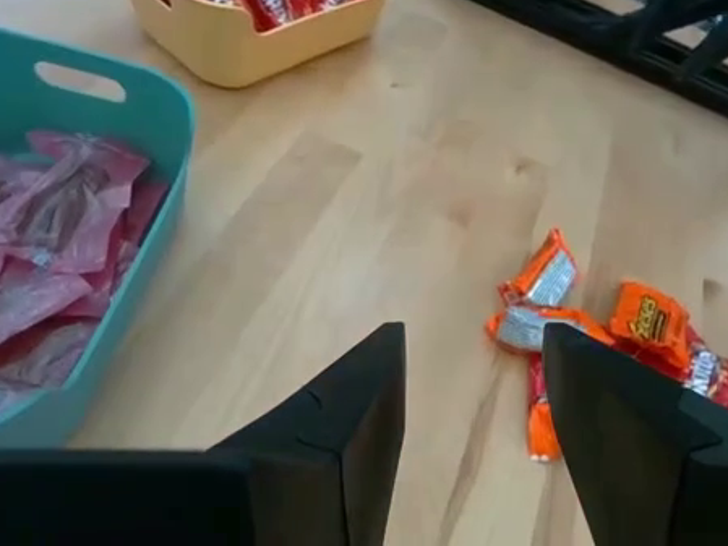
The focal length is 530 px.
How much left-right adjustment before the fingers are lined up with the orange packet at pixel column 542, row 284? right by 66 millimeters
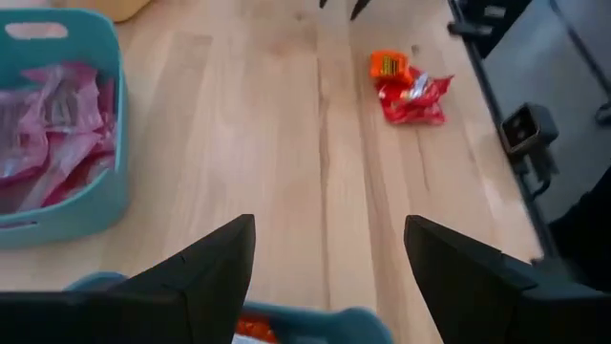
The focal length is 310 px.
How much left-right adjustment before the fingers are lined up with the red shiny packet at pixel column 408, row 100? right by 110 millimeters
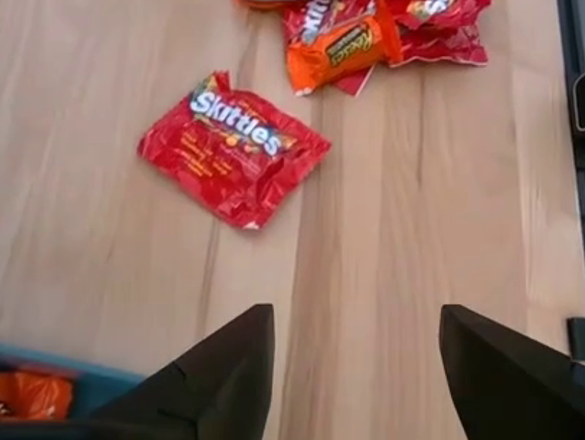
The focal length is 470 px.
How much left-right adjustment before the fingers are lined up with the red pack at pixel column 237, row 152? left by 58 millimeters
